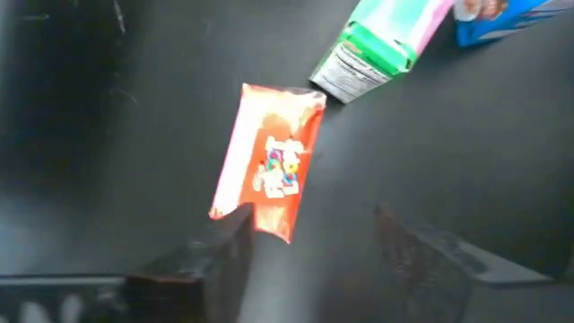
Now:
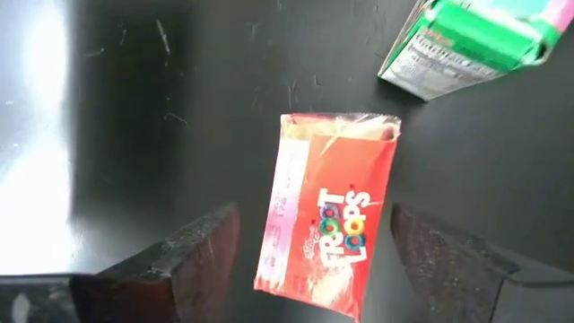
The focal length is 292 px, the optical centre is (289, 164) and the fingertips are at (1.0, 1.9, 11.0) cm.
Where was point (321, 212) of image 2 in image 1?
[268, 154]
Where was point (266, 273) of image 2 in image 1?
[223, 202]
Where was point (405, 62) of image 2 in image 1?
[331, 66]
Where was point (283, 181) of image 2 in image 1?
[242, 129]
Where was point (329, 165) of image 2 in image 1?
[276, 119]
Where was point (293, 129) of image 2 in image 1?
[252, 94]
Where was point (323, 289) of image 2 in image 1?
[264, 214]
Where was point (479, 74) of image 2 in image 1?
[377, 78]
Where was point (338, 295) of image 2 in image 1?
[275, 220]
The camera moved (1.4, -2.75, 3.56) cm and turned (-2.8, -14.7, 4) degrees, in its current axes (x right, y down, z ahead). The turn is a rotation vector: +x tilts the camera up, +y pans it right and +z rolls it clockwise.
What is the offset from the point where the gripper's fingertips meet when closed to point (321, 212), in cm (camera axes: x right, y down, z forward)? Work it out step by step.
Same point in image 1: (268, 154)
Lens distortion: small
Corrected for the turn = (268, 154) rotated by (2.8, 14.7, -4) degrees = (342, 138)
Shift in y = 138 - 212 = -74 px
Pixels from centre = 138 - 164 = -26 px
Depth = (focal length · move down - pixels from centre · move ahead) / shift = (292 · (-2.75) - (-26) · 3.56) / (-74) = (-803 - (-92.56)) / (-74) = -710.44 / (-74) = 9.6 cm
Right of the camera = (x - centre x) · depth / focal length = (321 - 289) · 9.6 / 292 = 1.1 cm
Down from the camera = (y - centre y) · depth / focal length = (212 - 164) · 9.6 / 292 = 1.6 cm
Offset = (right, down, depth) - fingertips = (1.1, 1.6, 9.6) - (1.0, 1.9, 11.0) = (0.1, -0.3, -1.4) cm
Between the fingers? yes
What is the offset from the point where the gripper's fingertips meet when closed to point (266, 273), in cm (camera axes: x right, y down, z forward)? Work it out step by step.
Same point in image 1: (223, 202)
Lens distortion: small
Corrected for the turn = (223, 202) rotated by (2.8, 14.7, -4) degrees = (301, 189)
Shift in y = 189 - 273 = -84 px
Pixels from centre = 189 - 164 = 25 px
Depth = (focal length · move down - pixels from centre · move ahead) / shift = (292 · (-2.75) - 25 · 3.56) / (-84) = (-803 - 89) / (-84) = -892 / (-84) = 10.6 cm
Right of the camera = (x - centre x) · depth / focal length = (266 - 289) · 10.6 / 292 = -0.8 cm
Down from the camera = (y - centre y) · depth / focal length = (273 - 164) · 10.6 / 292 = 4.0 cm
Offset = (right, down, depth) - fingertips = (-0.8, 4.0, 10.6) - (1.0, 1.9, 11.0) = (-1.8, 2.1, -0.4) cm
Between the fingers? no
